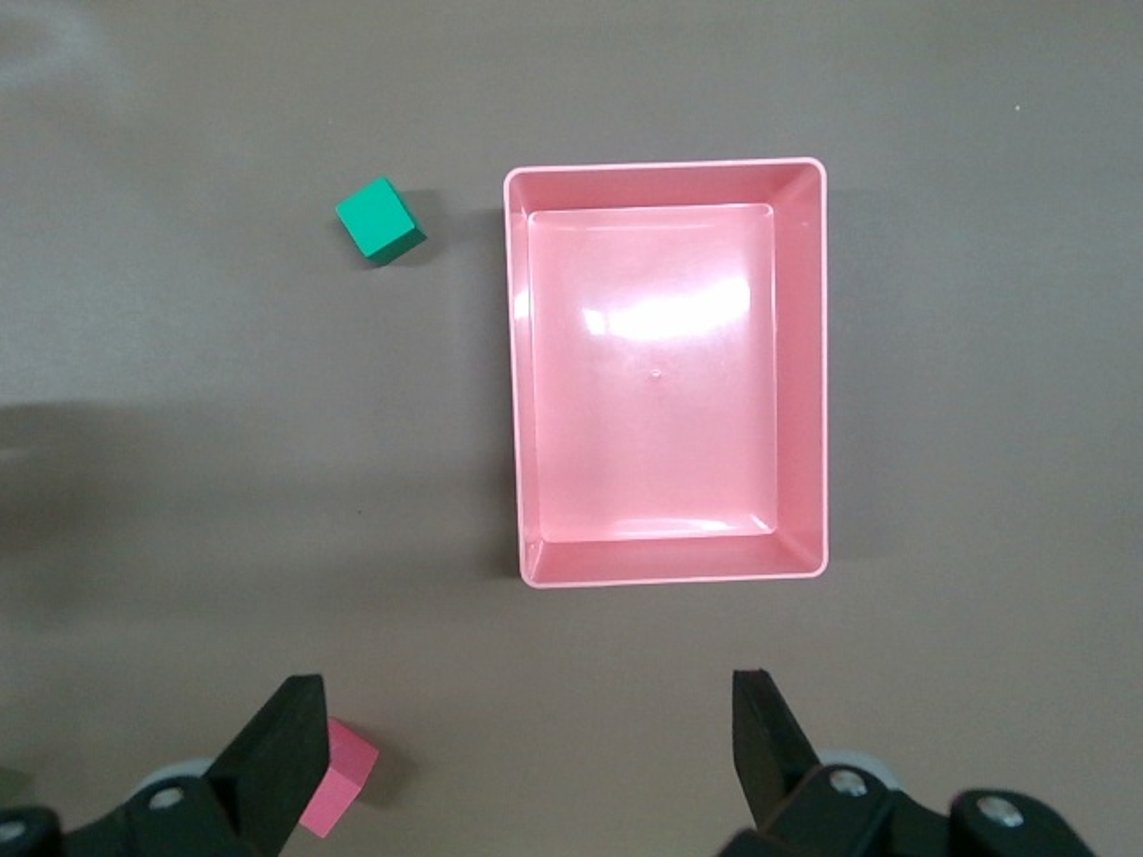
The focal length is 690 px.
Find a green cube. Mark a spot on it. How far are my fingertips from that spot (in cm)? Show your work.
Where the fingertips would meet: pixel (530, 682), depth ≈ 16.4 cm
Green cube: pixel (383, 227), depth ≈ 56.6 cm
Forward = object depth - fingertip depth = 56.6 - 16.4 = 40.2 cm
Right of the fingertips ≈ -14.8 cm
Down from the fingertips ≈ -22.7 cm
Straight-line distance = sqrt(forward^2 + right^2 + down^2) = sqrt(40.2^2 + (-14.8)^2 + (-22.7)^2) = 48.5 cm
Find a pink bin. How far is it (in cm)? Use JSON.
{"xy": [668, 281], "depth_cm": 61.3}
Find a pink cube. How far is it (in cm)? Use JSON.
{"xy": [350, 754], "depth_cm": 64.2}
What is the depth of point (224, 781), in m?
0.11
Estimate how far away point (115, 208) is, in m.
0.61
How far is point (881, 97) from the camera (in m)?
0.59
